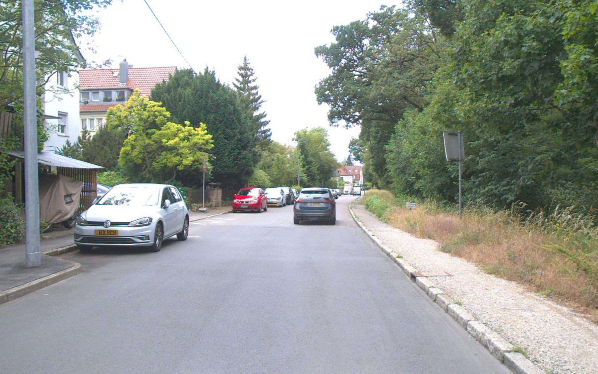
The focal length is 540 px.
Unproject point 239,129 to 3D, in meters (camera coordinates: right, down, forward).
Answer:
(-3.90, -3.59, 35.10)

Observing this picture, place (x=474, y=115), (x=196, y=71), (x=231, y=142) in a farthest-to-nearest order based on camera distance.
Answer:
(x=196, y=71), (x=231, y=142), (x=474, y=115)

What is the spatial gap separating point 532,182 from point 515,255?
1267 centimetres

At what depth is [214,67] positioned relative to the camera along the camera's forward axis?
36.0 meters

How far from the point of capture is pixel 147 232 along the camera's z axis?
11.4 meters

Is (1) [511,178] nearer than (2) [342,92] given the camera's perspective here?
Yes

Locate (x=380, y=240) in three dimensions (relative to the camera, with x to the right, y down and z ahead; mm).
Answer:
(2177, 1365, 14331)

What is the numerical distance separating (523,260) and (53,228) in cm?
1156

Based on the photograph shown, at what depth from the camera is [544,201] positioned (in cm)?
1807

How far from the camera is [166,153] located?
29496 millimetres

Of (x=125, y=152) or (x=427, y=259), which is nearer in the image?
(x=427, y=259)

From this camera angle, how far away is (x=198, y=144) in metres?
29.3

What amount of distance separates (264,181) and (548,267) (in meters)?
44.2

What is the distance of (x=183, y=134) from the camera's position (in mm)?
28701

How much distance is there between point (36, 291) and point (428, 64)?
27.2 meters

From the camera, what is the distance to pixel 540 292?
7.32 m

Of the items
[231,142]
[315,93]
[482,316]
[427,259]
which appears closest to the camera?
[482,316]

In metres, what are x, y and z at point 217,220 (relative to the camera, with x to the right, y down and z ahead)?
(-3.54, 1.40, 23.31)

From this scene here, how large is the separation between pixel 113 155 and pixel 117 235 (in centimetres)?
2168

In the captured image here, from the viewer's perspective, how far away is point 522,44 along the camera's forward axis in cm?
1159

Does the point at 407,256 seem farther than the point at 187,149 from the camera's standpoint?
No

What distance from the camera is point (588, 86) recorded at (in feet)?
31.5

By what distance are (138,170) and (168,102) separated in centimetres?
629
